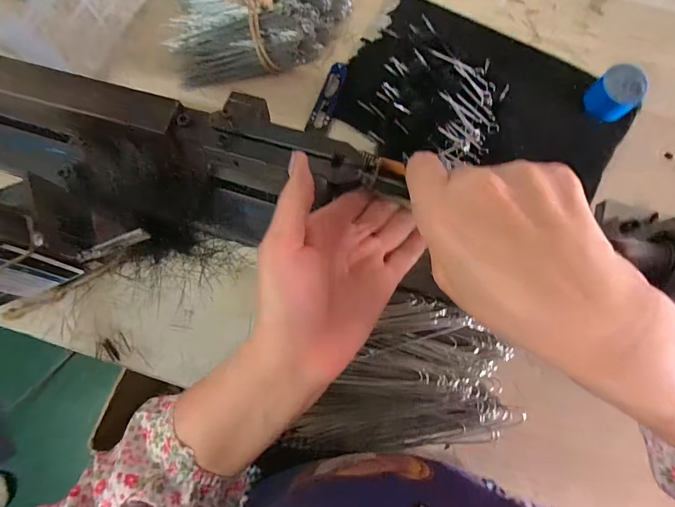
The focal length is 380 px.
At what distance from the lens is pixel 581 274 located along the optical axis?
6.10 inches

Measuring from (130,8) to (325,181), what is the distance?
1.318 ft

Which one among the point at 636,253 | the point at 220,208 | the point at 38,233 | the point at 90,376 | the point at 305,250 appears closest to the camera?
the point at 305,250

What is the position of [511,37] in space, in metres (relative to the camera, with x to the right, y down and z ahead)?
(0.218, -0.270, 0.475)

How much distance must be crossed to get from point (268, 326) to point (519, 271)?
13.1cm

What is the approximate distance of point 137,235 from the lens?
13.51 inches

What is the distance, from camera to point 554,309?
0.524ft

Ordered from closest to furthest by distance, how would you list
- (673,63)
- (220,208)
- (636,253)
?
(636,253)
(220,208)
(673,63)

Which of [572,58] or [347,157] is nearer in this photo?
[347,157]

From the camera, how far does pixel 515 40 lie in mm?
475

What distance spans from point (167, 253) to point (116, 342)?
0.105 meters

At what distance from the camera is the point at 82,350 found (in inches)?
15.41

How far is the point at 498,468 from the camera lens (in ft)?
1.225

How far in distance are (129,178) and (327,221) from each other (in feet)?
0.852

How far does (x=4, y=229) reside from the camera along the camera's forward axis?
0.265 metres

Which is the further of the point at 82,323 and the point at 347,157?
the point at 82,323

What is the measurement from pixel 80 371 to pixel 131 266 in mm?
982

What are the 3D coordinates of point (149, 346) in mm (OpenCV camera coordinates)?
(-197, 97, 397)

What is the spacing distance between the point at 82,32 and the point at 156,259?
0.259 m

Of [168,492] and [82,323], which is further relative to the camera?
[82,323]

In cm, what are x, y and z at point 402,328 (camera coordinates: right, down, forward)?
(6.0, 6.9, 35.0)

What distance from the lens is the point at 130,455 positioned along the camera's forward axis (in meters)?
0.232

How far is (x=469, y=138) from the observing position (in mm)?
417
